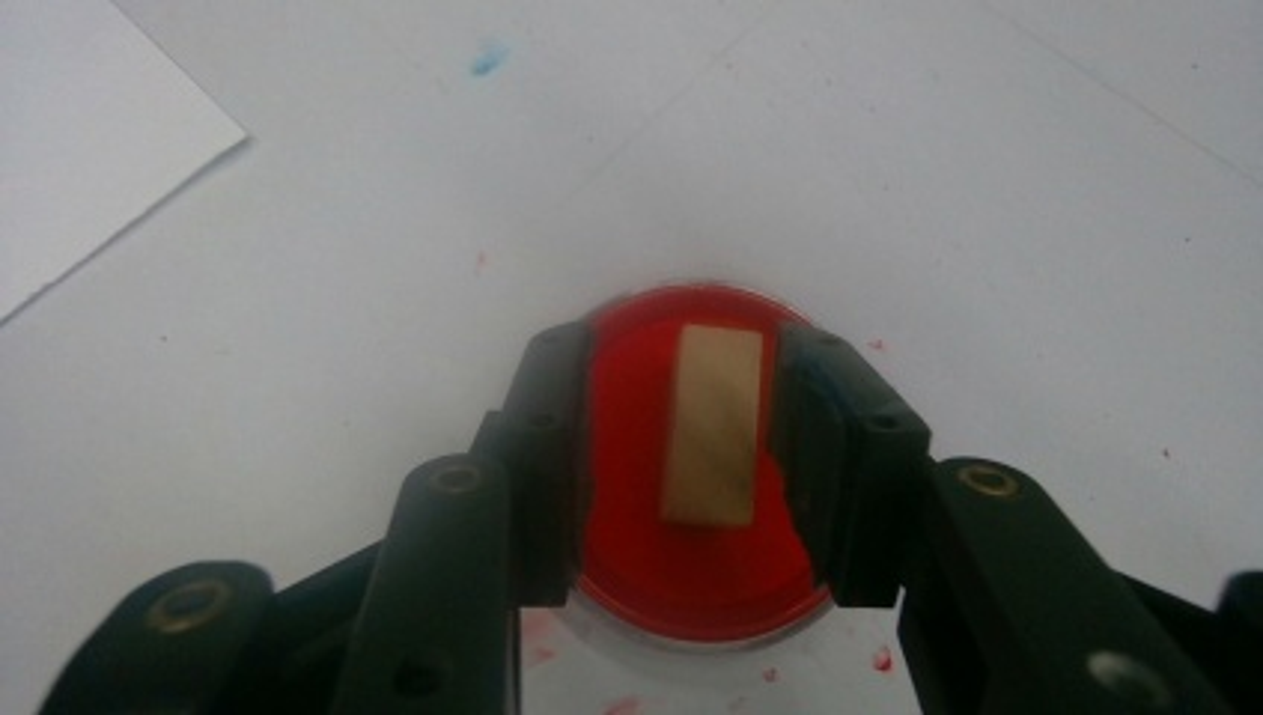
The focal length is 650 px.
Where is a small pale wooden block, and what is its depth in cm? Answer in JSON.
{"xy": [707, 484], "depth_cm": 11.0}
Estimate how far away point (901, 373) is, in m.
0.159
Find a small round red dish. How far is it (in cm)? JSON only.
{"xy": [704, 585], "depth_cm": 13.0}
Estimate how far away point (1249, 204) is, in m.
0.178
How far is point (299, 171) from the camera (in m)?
0.167
